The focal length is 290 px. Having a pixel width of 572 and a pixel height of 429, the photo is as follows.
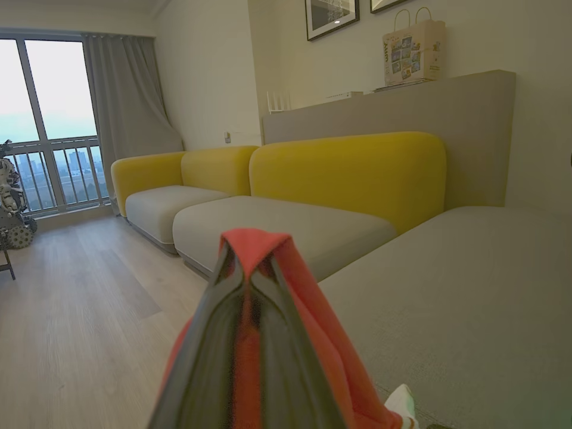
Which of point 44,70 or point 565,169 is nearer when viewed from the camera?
point 565,169

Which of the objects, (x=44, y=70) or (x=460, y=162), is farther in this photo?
(x=44, y=70)

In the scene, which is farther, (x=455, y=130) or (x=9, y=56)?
(x=9, y=56)

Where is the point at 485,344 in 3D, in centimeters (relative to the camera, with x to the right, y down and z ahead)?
(30.5, 20.0, 47.6)

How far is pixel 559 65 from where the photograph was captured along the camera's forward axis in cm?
112.3

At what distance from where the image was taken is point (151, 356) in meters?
1.014

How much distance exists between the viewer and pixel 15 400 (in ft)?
2.702

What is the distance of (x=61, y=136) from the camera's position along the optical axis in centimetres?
298.8

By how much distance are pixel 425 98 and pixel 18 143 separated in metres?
3.755

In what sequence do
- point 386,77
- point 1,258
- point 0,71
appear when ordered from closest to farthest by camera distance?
point 386,77 < point 1,258 < point 0,71

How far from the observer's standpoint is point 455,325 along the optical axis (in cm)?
52.3

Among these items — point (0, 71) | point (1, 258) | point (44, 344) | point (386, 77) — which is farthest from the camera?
point (0, 71)

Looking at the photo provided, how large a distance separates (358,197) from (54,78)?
3538 millimetres

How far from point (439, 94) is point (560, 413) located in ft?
4.084

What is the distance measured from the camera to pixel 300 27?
85.94 inches

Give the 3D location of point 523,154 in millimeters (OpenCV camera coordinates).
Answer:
(980, -249, 1272)

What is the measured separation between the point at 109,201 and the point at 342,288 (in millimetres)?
3546

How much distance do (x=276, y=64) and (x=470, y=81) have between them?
155.0cm

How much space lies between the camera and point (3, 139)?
2.649m

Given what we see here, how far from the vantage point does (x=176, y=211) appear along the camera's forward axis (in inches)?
70.87

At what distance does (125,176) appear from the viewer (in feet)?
8.540

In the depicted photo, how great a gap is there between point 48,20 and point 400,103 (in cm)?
349.7

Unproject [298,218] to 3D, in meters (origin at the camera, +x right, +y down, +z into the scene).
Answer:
(0.050, 0.015, 1.248)
